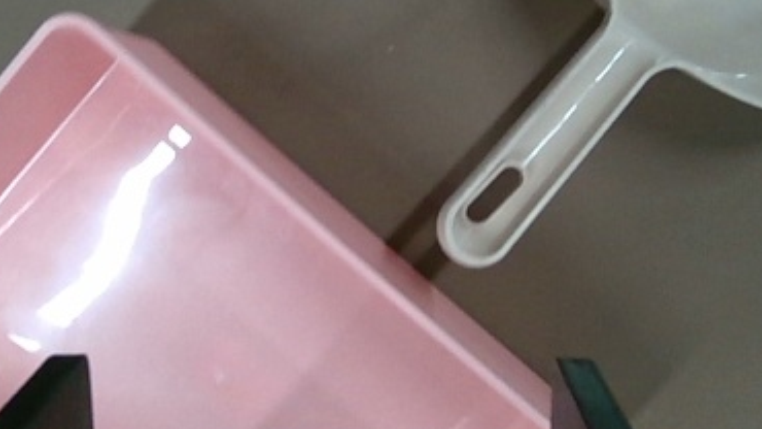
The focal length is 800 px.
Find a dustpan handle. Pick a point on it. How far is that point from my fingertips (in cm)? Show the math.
Where the fingertips would meet: pixel (320, 408), depth: about 16.4 cm
Dustpan handle: pixel (513, 184), depth: about 34.7 cm
Ahead = object depth - fingertip depth = 34.7 - 16.4 = 18.3 cm
Right of the fingertips: about 7.2 cm
Down from the fingertips: about -2.8 cm
Total distance = sqrt(ahead^2 + right^2 + down^2) = sqrt(18.3^2 + 7.2^2 + (-2.8)^2) = 19.9 cm
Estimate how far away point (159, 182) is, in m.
0.409
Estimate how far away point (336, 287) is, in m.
0.416
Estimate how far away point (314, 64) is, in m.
0.407
